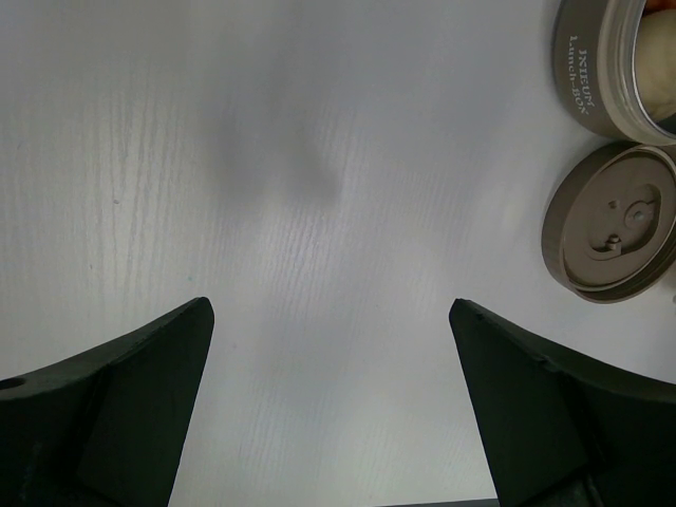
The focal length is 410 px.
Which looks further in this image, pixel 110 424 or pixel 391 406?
pixel 391 406

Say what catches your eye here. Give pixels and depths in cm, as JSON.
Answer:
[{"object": "lid", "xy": [615, 235], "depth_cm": 29.9}, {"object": "box", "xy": [590, 63], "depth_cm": 21.3}, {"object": "pale ball", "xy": [660, 53], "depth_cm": 21.2}]

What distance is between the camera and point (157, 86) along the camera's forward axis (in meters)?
0.198

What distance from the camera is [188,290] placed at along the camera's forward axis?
0.240 meters

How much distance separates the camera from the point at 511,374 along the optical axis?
0.330 feet

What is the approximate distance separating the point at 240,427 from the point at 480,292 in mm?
193

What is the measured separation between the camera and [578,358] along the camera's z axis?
9.1cm

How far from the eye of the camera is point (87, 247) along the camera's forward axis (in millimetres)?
217

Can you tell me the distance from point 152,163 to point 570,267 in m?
0.280

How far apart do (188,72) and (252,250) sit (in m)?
0.098

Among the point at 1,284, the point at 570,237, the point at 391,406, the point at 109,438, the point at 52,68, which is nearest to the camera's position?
the point at 109,438

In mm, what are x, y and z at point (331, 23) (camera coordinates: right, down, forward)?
(-4, -118, 206)

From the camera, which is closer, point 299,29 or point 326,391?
point 299,29

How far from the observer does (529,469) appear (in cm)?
9.2

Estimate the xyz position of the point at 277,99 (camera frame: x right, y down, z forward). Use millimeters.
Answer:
(-32, -82, 213)

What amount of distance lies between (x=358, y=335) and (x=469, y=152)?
0.451ft

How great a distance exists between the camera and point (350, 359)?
28.6cm

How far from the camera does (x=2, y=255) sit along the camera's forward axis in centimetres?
20.9
